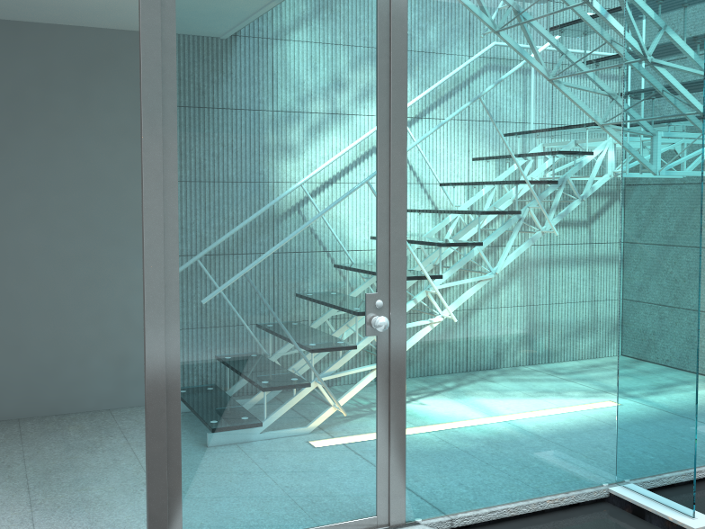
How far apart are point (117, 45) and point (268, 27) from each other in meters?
2.00

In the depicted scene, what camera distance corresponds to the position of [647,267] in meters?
2.95

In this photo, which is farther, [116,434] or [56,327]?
[56,327]

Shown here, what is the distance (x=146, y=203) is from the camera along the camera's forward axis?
90.9 inches

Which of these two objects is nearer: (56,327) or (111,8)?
(111,8)

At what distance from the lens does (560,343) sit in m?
2.99

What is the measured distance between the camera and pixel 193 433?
243 centimetres

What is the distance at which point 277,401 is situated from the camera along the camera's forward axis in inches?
99.9

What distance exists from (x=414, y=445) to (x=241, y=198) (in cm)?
104

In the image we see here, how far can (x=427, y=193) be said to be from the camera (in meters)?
2.70

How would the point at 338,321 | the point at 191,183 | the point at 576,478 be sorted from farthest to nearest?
the point at 576,478 > the point at 338,321 > the point at 191,183

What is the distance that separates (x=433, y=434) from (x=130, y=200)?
2255 millimetres

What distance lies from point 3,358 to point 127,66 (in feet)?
5.34

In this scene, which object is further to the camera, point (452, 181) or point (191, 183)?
point (452, 181)

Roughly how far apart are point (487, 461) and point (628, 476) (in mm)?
615

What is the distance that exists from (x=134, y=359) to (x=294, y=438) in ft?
6.52

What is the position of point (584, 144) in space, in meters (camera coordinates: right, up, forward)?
(0.86, 0.45, 2.97)

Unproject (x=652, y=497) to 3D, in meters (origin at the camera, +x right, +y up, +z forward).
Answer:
(1.11, -0.86, 2.98)

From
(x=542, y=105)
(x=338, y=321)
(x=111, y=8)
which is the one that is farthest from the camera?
(x=111, y=8)

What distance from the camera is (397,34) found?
2.61 meters

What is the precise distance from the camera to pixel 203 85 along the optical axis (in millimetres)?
2363

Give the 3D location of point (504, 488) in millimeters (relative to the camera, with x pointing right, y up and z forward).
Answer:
(553, -815, 2929)

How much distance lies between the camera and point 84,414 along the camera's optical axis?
13.7ft
